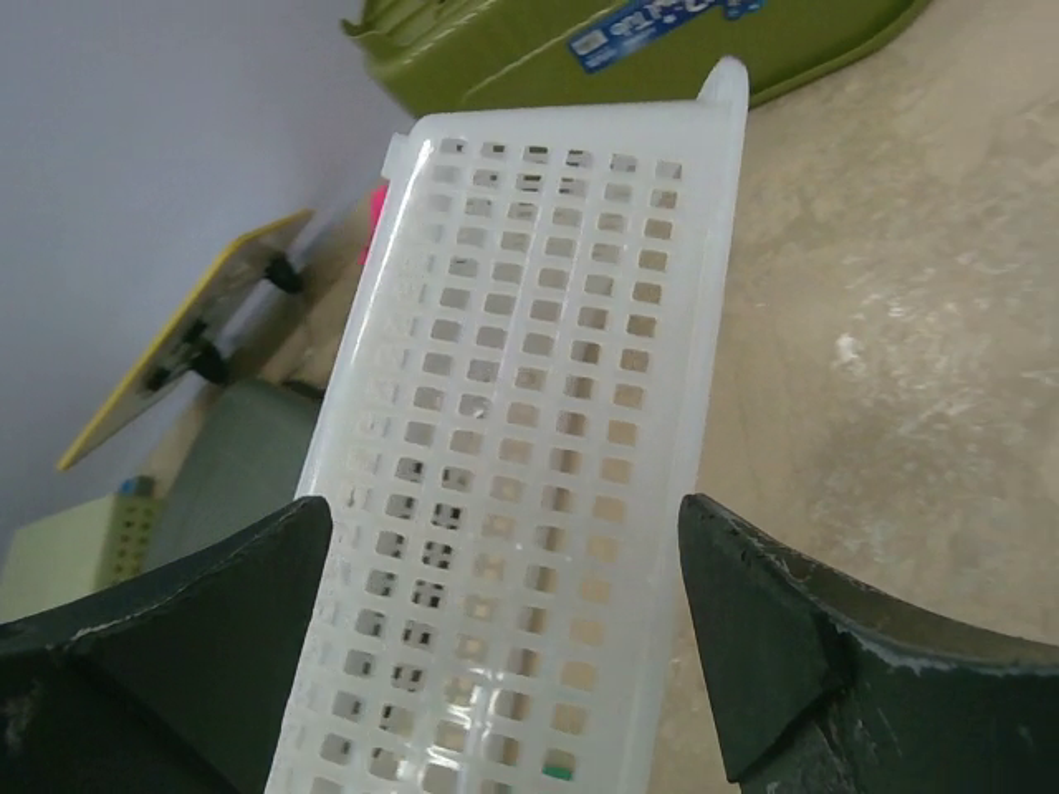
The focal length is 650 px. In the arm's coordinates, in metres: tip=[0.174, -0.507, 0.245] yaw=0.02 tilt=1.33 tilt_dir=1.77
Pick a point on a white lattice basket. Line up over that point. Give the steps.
White lattice basket: pixel (530, 430)
Where the gripper would land: (563, 533)
Gap right in the picture ≈ -0.005 m
Gap up in the picture ≈ 0.028 m
Picture right, in the arm's axes = (cos(yaw), sin(yaw)) = (cos(0.02), sin(0.02)) = (1.000, 0.020)
Picture up, in the arm's axes = (-sin(yaw), cos(yaw)) = (-0.020, 1.000)
Move = gap right * picture right + gap up * picture up = -0.005 * (1.000, 0.020) + 0.028 * (-0.020, 1.000) = (-0.006, 0.028) m
Target = tip + move = (0.174, -0.507) + (-0.006, 0.028) = (0.168, -0.479) m
Distance to move = sqrt((-0.006)^2 + 0.028^2) = 0.029 m
Lined up already (within 0.02 m)? 0.029 >= 0.02, so no
